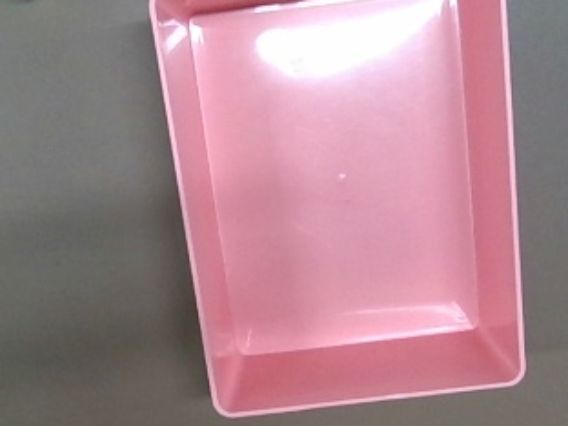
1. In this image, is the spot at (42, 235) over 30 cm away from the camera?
yes
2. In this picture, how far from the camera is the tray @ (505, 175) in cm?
50.9 cm
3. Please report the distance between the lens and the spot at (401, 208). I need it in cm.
60.6 cm
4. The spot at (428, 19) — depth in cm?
57.6 cm
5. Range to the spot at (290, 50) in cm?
58.4 cm
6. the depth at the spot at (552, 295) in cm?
61.8 cm
